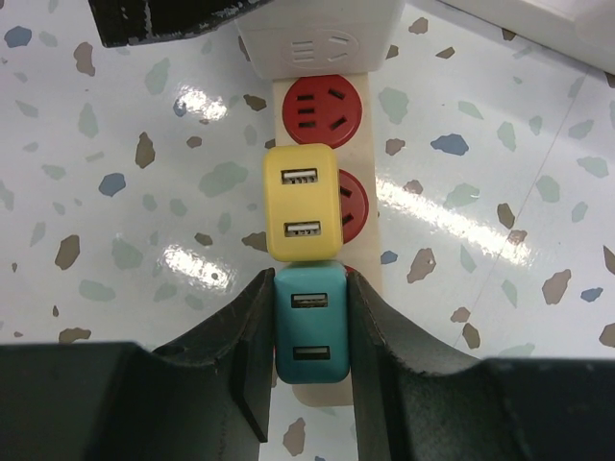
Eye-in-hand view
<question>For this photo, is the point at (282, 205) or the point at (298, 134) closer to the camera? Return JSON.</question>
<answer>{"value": "point at (282, 205)"}</answer>
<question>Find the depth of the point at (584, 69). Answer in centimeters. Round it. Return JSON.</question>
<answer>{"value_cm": 20}</answer>
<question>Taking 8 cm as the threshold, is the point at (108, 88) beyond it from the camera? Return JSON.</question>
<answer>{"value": true}</answer>
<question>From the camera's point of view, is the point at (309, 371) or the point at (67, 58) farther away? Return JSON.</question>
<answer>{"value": "point at (67, 58)"}</answer>
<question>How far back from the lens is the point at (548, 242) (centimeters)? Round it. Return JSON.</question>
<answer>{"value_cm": 20}</answer>
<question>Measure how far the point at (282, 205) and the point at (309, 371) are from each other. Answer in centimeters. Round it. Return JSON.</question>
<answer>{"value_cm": 6}</answer>
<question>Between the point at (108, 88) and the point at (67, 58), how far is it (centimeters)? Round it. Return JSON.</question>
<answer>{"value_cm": 3}</answer>
